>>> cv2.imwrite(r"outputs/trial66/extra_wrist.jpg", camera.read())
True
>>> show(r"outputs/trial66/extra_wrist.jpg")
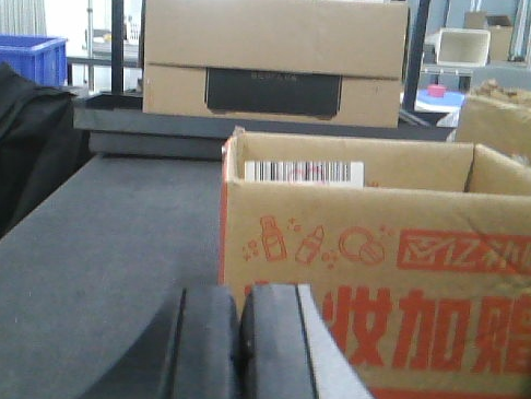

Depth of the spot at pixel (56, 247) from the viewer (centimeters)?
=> 59.6 centimetres
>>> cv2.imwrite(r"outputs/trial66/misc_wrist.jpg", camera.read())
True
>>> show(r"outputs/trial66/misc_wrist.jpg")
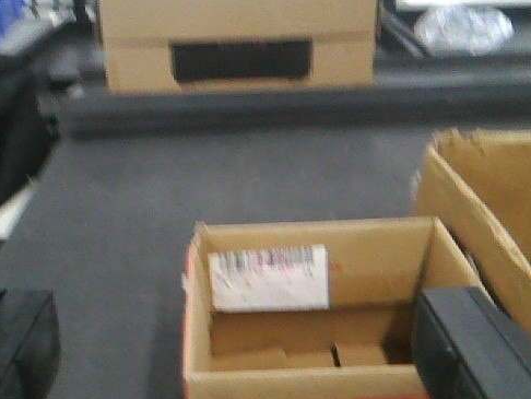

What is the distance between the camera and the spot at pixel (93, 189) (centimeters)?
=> 81.7 centimetres
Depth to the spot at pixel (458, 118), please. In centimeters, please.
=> 95.8 centimetres
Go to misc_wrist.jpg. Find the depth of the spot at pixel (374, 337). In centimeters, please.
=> 50.6 centimetres
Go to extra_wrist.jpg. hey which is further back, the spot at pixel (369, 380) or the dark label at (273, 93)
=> The dark label at (273, 93)
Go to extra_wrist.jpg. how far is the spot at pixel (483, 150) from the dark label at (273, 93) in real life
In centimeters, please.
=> 56.1 centimetres
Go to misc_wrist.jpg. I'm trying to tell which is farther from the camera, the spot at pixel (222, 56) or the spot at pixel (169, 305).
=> The spot at pixel (222, 56)
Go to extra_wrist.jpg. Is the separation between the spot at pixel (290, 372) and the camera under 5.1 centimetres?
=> No
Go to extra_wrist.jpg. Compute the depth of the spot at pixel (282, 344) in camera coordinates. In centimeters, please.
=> 8.8 centimetres
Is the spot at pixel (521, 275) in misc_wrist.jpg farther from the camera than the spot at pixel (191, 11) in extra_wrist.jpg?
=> No
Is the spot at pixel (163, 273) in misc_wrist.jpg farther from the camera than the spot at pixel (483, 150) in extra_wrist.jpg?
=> Yes
